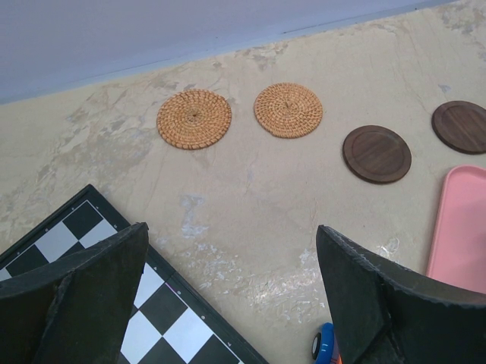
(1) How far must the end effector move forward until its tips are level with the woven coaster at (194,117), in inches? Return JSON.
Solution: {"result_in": 10.8}
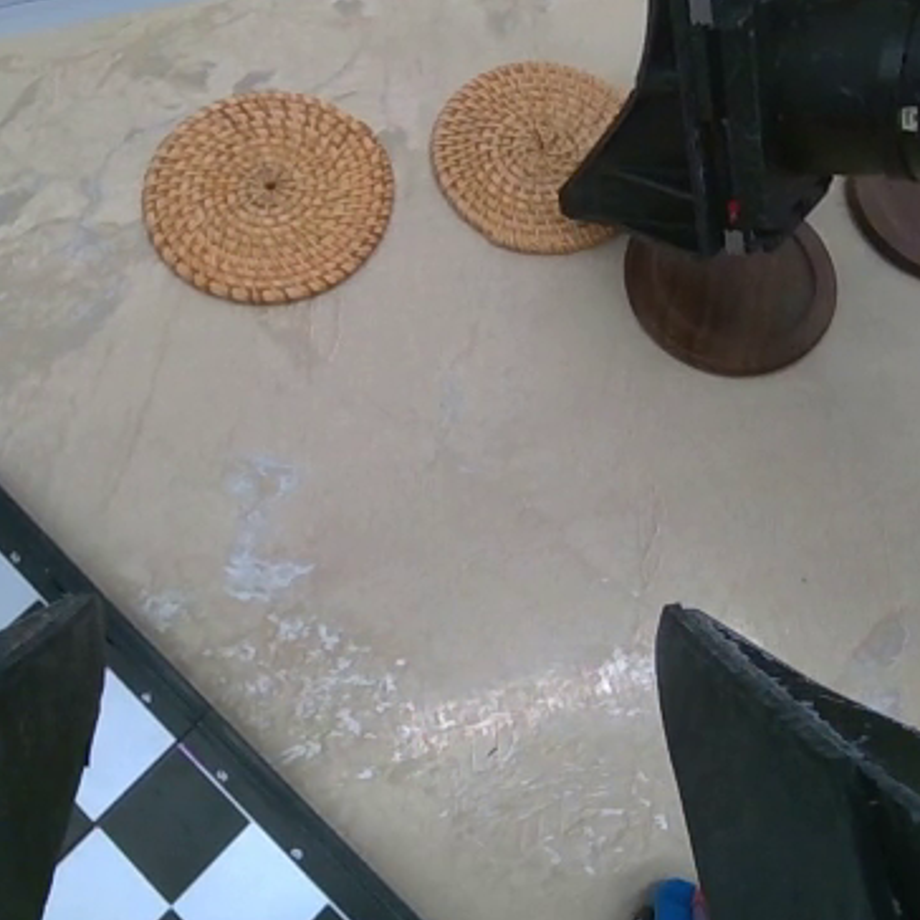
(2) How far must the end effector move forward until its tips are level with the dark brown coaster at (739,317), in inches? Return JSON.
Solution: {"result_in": 9.3}
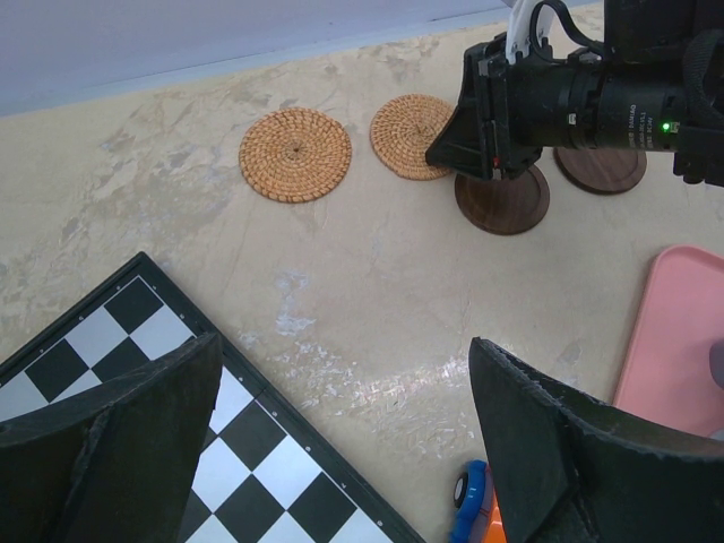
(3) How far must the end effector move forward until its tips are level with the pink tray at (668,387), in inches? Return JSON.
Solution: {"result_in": 3.4}
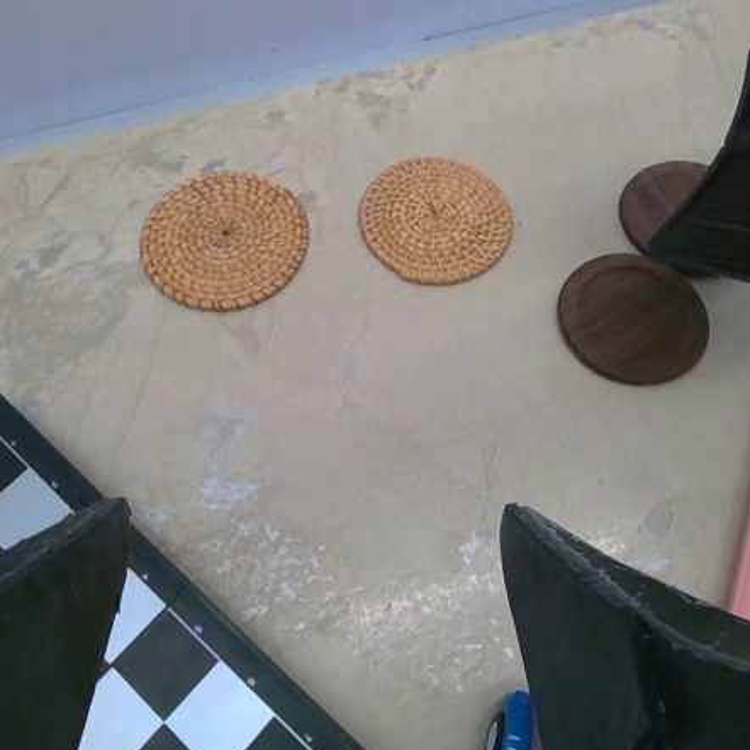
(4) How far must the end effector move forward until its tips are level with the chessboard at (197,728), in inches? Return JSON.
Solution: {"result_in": 0.4}
